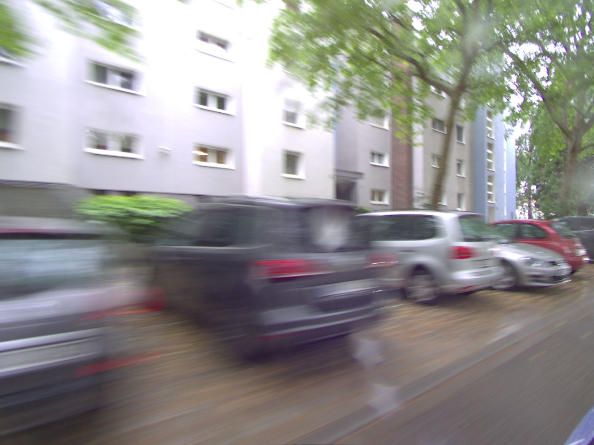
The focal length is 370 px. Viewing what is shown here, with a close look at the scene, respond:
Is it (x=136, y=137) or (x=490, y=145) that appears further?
(x=490, y=145)

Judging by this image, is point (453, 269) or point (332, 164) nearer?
point (453, 269)

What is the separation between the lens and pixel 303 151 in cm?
2054

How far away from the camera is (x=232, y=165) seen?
19503mm

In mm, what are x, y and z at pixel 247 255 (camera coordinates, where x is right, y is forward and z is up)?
(-475, 3585, -307)

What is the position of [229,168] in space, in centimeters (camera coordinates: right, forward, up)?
(-349, 1936, 269)

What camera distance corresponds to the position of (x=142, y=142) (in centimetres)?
1673

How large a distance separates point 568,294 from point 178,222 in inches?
364

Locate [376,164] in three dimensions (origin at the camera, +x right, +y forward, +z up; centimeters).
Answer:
(581, 2664, 410)

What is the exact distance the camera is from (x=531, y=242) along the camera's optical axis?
825 cm

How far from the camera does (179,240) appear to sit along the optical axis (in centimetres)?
572

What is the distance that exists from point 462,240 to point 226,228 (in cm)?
393

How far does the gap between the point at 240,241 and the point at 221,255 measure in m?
0.34

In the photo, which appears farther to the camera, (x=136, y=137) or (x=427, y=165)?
(x=427, y=165)

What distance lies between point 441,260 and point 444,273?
0.21 metres

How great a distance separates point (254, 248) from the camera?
3.58 meters

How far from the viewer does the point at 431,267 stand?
249 inches

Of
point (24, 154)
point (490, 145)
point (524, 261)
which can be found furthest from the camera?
point (490, 145)

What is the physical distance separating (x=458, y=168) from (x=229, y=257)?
96.6 ft

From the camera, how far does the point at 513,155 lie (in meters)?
47.9

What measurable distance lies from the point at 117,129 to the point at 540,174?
47.7 meters

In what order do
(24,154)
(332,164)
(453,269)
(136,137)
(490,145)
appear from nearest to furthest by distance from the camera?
(453,269)
(24,154)
(136,137)
(332,164)
(490,145)

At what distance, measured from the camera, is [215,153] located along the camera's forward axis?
22.5 metres
